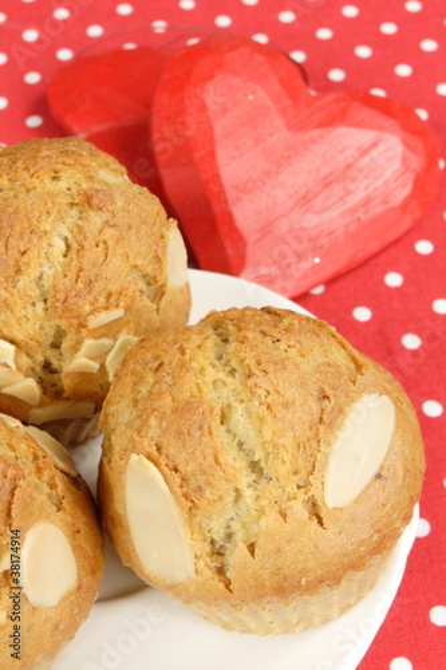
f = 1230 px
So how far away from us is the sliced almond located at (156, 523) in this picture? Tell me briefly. Roughly 22.2 centimeters.
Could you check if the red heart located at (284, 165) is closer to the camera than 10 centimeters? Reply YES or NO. NO.
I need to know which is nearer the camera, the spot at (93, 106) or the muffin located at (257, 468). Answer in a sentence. The closer one is the muffin located at (257, 468).
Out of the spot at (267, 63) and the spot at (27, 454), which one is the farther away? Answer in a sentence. It would be the spot at (267, 63).
